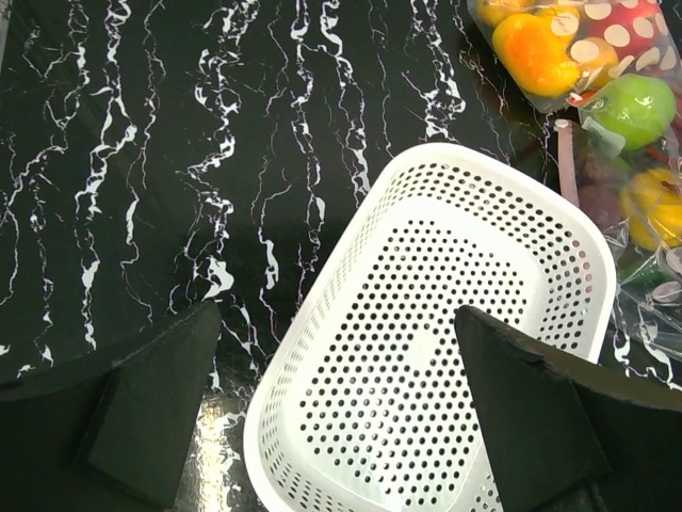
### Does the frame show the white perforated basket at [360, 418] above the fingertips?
No.

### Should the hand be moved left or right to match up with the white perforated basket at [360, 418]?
Right.

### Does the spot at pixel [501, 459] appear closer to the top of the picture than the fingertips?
No.

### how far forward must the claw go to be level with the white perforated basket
Approx. 59 mm.

